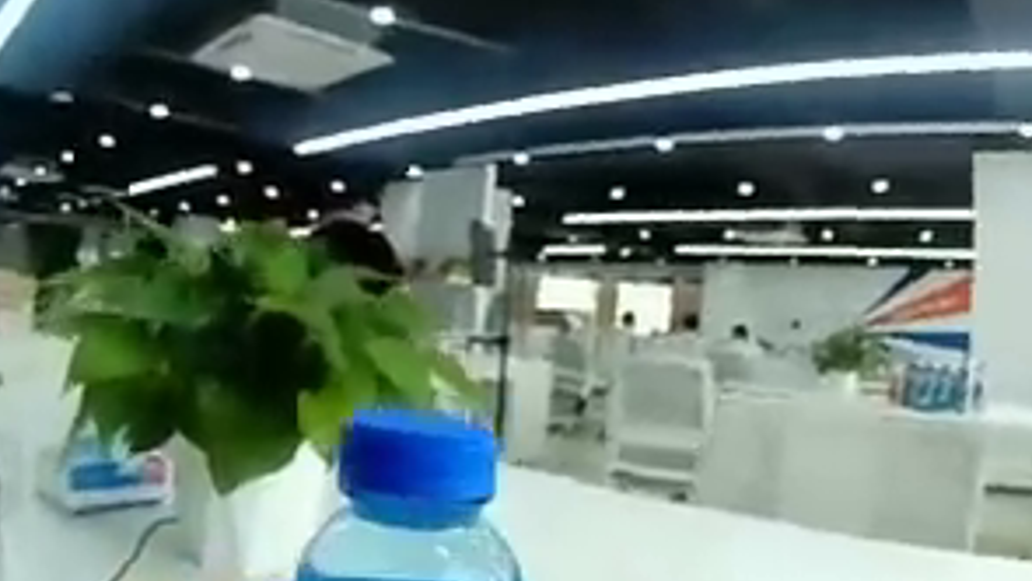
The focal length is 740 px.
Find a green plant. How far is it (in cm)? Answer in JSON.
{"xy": [243, 344], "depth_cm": 55.6}
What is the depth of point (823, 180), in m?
4.893
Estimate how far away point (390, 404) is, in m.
0.607
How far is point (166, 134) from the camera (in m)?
5.002
